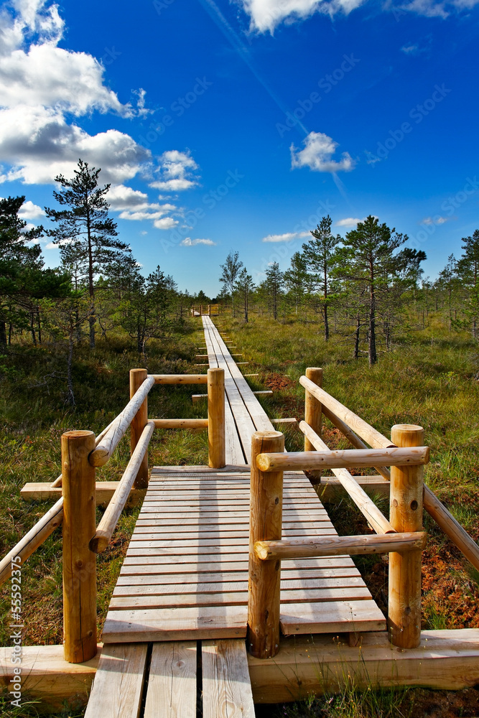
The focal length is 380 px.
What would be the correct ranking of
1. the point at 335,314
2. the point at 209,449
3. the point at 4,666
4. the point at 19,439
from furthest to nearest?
the point at 335,314
the point at 19,439
the point at 209,449
the point at 4,666

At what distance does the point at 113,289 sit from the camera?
50.7ft

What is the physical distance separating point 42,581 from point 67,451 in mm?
2406

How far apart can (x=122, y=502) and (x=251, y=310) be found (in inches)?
1750

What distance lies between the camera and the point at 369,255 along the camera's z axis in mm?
14312

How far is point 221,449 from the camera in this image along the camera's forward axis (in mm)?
4883

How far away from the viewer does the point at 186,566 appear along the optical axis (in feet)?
10.1

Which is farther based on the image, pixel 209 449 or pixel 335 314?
pixel 335 314

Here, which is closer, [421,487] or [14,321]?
[421,487]

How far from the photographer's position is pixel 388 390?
31.1 feet

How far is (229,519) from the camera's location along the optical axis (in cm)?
373

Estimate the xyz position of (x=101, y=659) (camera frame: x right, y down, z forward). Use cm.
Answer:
(-83, 180, 231)

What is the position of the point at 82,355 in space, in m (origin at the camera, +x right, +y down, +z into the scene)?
(-4.98, -0.10, 12.23)

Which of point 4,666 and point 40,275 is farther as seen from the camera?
point 40,275

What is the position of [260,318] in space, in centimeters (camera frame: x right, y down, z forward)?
(196, -383, 3631)

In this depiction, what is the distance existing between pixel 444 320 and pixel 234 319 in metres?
16.7

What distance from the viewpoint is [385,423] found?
7.28 meters

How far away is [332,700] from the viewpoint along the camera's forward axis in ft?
7.55

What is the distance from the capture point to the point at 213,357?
567 inches

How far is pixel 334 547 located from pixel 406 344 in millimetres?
16990

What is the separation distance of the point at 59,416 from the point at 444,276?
125ft

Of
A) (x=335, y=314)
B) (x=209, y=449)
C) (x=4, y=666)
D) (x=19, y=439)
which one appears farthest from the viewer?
(x=335, y=314)

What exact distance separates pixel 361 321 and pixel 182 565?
13.3 metres
